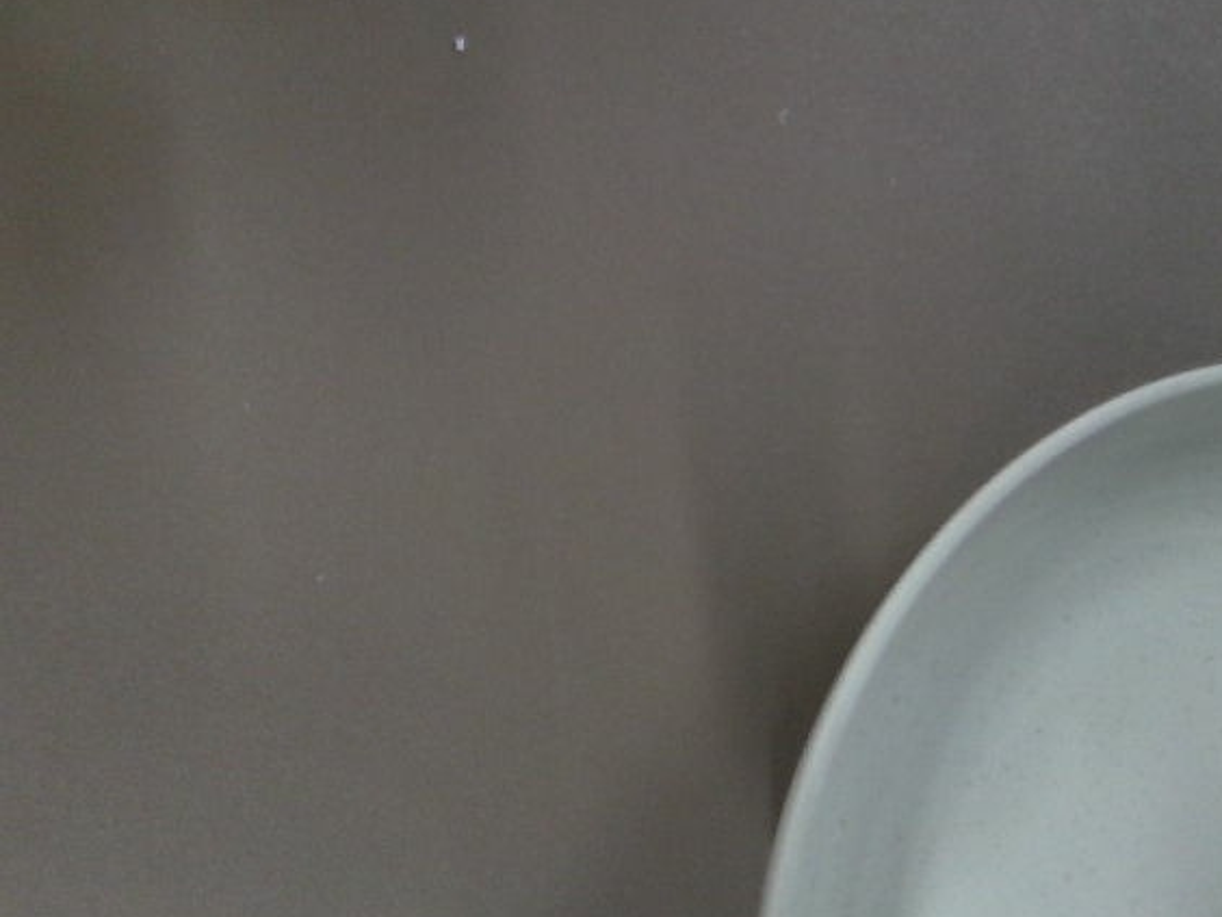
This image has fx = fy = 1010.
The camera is 7 inches above the tabletop.
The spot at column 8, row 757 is 0 inches above the tabletop.
